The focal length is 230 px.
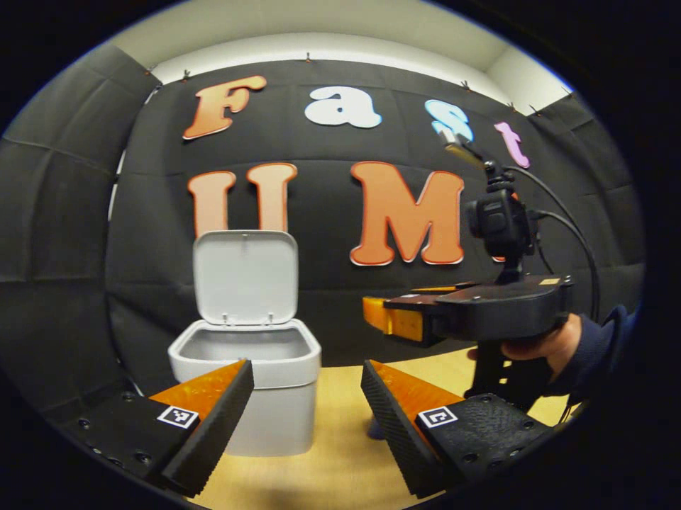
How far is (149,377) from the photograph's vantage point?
0.507 metres

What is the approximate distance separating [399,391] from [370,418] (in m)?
0.525

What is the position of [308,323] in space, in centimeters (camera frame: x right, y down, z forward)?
(-8.9, 23.1, 64.1)

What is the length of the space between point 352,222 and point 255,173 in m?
0.312

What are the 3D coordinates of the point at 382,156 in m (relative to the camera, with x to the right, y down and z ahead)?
(0.134, -0.329, 0.607)

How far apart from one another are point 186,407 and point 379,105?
87.2 centimetres

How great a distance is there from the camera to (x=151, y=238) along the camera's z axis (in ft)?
1.734

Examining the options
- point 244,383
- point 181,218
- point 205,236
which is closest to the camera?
point 244,383

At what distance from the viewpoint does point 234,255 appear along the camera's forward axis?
0.405m

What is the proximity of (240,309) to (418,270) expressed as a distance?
1.653ft

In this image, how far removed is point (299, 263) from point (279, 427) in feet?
1.490

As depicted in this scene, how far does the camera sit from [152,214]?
1.730 feet

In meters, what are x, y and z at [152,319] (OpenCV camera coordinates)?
(-0.614, 0.247, 0.535)

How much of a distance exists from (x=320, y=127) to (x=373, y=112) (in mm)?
195

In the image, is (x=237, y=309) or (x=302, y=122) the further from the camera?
(x=302, y=122)

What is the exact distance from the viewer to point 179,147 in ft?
1.775

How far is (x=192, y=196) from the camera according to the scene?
56.7 centimetres

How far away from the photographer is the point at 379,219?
0.611 meters

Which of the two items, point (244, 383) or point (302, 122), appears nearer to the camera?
point (244, 383)

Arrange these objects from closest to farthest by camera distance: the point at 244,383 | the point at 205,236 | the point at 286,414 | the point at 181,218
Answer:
the point at 244,383 < the point at 286,414 < the point at 205,236 < the point at 181,218

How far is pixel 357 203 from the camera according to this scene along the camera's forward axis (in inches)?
23.76

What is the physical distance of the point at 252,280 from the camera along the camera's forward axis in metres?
0.425

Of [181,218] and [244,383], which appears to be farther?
[181,218]
